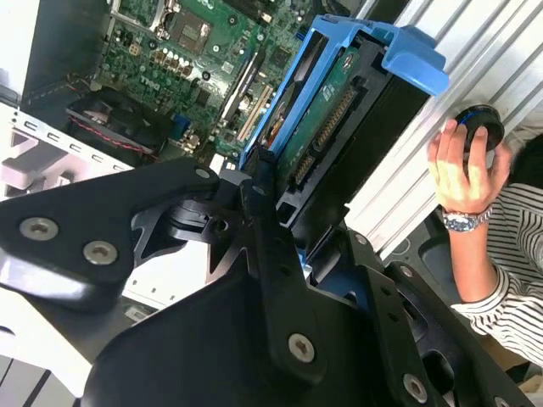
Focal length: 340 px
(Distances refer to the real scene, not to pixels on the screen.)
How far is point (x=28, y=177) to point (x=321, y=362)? 43.8 centimeters
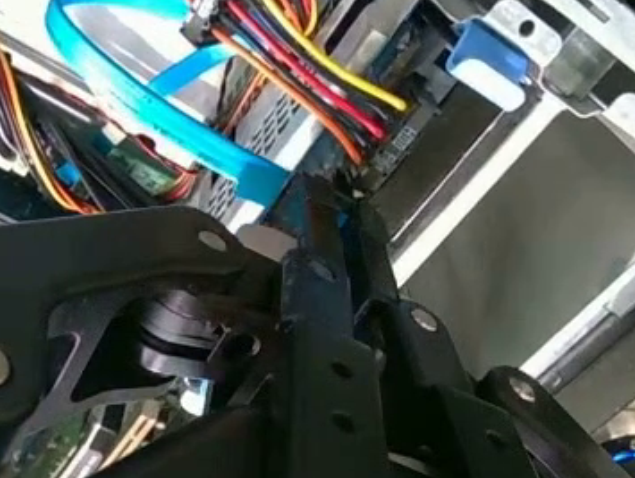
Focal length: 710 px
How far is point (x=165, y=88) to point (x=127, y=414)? 20.9 centimeters
